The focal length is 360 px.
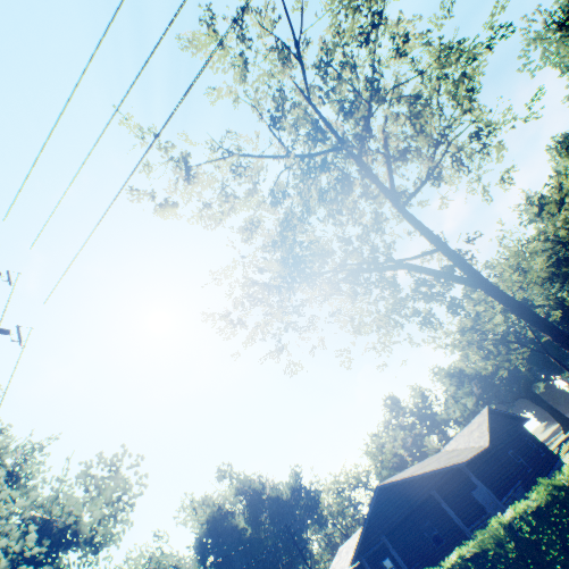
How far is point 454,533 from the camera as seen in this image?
23.8 m

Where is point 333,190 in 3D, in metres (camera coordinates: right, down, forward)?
(2.43, -4.59, 18.47)

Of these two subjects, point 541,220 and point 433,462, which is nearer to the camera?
point 433,462

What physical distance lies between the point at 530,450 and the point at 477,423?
4408 millimetres

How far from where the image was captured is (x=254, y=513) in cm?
7513

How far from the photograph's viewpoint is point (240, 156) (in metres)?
15.9

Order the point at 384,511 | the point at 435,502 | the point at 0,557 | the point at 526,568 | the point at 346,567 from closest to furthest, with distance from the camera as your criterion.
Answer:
the point at 526,568 < the point at 0,557 < the point at 384,511 < the point at 435,502 < the point at 346,567

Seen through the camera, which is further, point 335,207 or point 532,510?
point 335,207

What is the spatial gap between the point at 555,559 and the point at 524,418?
2449cm

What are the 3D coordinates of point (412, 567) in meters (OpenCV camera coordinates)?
(9.20, 20.25, 24.42)

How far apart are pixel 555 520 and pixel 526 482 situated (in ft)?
48.0

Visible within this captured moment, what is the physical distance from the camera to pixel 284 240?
51.7 ft

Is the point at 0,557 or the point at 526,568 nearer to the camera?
the point at 526,568

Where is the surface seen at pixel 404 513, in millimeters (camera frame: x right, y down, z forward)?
(7488, 14273, 21461)

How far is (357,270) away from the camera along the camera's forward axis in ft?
67.1

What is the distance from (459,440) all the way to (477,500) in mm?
5129

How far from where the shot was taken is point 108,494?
18.7 metres

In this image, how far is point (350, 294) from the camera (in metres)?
23.0

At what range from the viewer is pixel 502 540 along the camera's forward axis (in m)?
11.3

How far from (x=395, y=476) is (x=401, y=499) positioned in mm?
1670

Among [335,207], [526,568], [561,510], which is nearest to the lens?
[561,510]

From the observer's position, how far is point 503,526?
437 inches

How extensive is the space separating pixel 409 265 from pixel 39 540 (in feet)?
73.8
